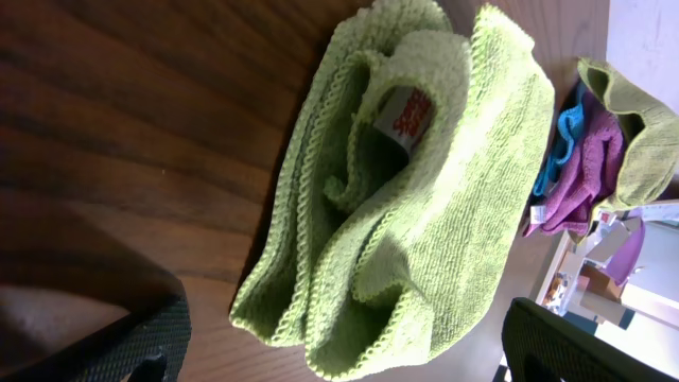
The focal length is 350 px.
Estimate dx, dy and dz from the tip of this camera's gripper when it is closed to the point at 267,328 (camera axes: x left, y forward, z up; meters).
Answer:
(0.022, 0.013, -0.009)

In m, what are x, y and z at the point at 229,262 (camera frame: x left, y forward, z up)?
(0.035, 0.106, -0.022)

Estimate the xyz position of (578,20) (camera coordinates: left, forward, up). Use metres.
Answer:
(-0.226, 0.325, 0.163)

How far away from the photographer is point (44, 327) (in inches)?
2.89

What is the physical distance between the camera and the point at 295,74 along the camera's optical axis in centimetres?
10.1

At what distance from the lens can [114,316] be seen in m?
0.084

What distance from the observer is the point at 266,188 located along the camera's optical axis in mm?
107

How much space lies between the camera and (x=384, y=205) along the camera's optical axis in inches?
3.68

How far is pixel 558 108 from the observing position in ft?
1.279

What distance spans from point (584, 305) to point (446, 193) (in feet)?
5.572

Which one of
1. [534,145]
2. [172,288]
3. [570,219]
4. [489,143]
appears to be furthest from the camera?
[570,219]

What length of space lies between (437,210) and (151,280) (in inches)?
3.98

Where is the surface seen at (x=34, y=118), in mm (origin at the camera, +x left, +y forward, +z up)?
(55, 61, 13)

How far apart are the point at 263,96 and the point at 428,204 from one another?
0.223 feet

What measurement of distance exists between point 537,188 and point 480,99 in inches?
14.81

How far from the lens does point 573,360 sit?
6.7 cm

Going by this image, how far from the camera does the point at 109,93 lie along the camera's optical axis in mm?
68

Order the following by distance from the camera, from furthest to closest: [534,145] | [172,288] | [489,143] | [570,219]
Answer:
[570,219]
[534,145]
[489,143]
[172,288]

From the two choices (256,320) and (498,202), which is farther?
(498,202)

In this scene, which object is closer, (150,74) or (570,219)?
(150,74)

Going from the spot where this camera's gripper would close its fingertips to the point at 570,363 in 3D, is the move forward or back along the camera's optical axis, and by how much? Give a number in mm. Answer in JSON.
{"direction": "back", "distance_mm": 27}

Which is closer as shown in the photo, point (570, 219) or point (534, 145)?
point (534, 145)

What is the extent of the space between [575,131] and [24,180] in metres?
0.477

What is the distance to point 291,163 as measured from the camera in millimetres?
105

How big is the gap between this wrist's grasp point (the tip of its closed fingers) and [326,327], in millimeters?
11

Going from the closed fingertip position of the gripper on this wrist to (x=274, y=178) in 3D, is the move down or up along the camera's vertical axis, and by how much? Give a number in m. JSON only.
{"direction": "up", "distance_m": 0.038}

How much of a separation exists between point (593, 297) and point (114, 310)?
1809 millimetres
